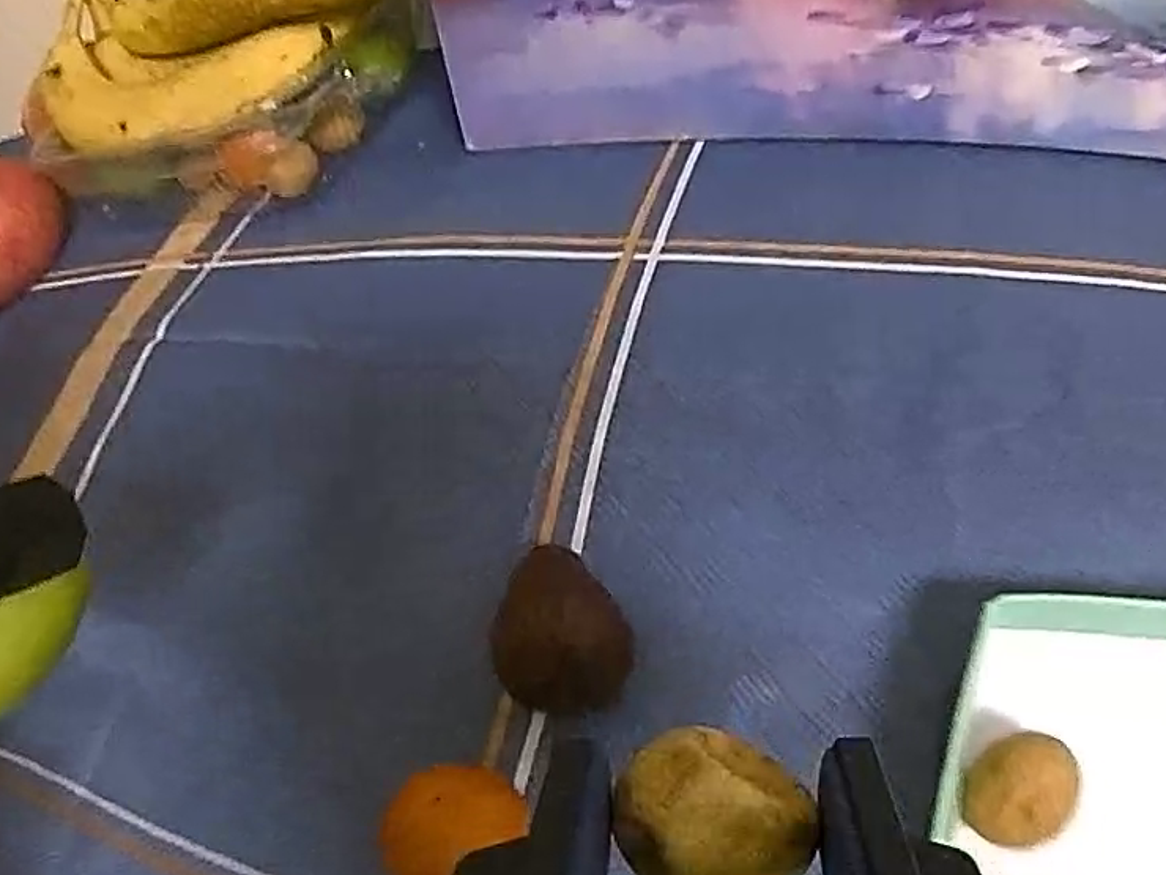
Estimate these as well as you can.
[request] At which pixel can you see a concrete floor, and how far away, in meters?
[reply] I can't answer that: there isn't a concrete floor in the photo.
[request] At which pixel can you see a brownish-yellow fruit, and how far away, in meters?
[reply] (717, 820), 0.11 m
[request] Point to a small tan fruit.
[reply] (1018, 787)
